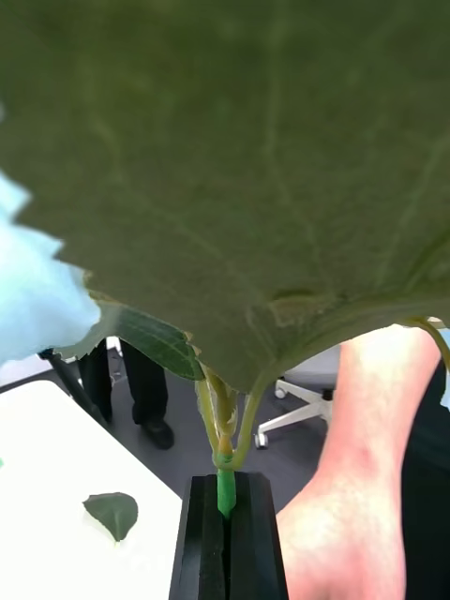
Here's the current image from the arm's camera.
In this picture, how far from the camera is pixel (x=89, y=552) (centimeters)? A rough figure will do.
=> Pixel (x=89, y=552) sits about 51 cm away.
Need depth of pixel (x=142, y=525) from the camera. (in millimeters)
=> Somewhere near 541 mm.
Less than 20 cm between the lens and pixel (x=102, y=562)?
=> no
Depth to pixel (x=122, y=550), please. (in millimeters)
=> I'd estimate 505 mm.
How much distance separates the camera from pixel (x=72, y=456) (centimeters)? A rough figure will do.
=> Looks like 68 cm.
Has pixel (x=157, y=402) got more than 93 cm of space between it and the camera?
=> yes
